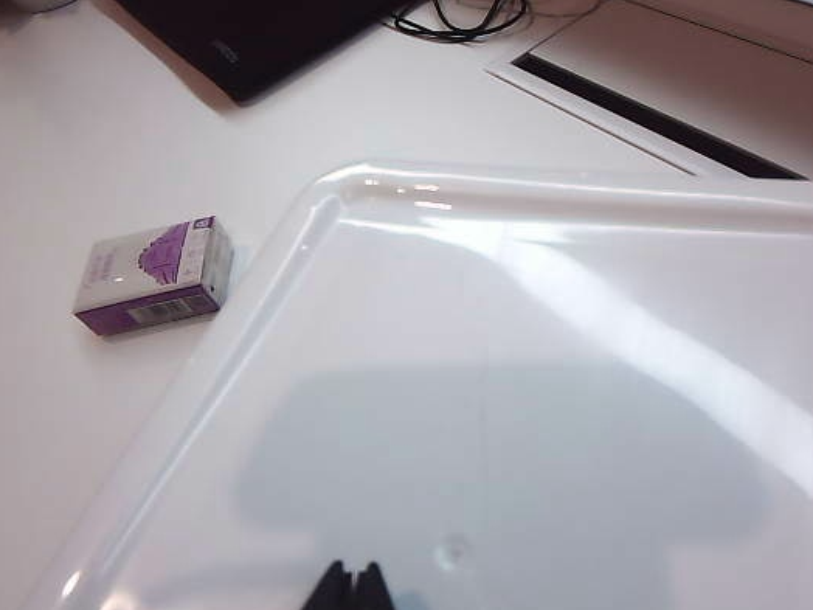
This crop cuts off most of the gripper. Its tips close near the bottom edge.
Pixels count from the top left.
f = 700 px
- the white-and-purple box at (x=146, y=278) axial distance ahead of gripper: 27.1 centimeters
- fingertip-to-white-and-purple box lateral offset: 14.6 centimeters left
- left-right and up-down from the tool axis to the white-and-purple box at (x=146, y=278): 14.6 centimeters left, 9.9 centimeters down
